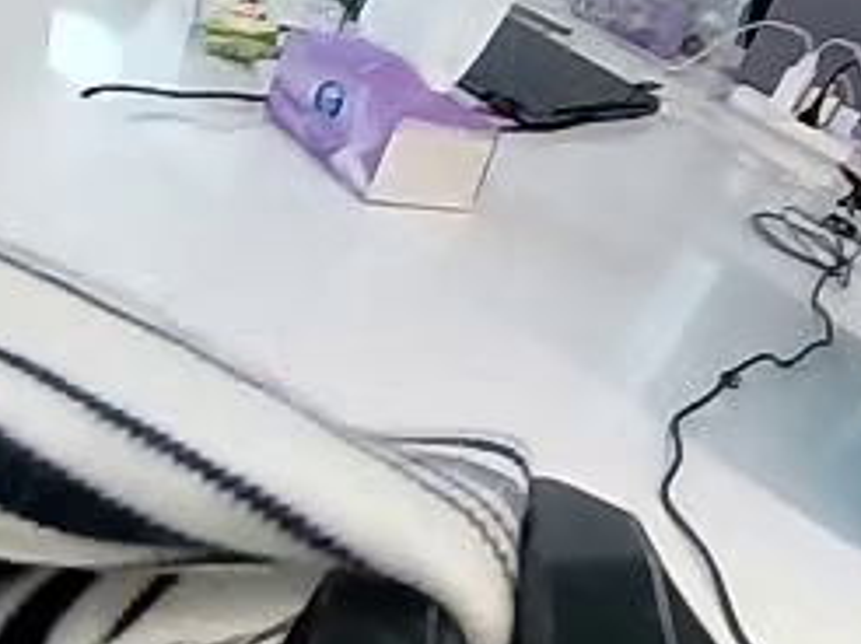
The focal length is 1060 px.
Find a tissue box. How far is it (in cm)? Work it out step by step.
Pixel: (400, 145)
Opposite edges: (280, 61), (479, 191)
Apparent size = sqrt((479 - 280)^2 + (191 - 61)^2) = 238 px
Real size: about 14.1 cm
Distance from the camera = focal length * real size / apparent size = 1060 * 14.1 / 238 = 62.8 cm
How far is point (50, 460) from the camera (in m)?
0.069
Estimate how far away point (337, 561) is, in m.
0.071
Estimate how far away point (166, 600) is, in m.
0.083
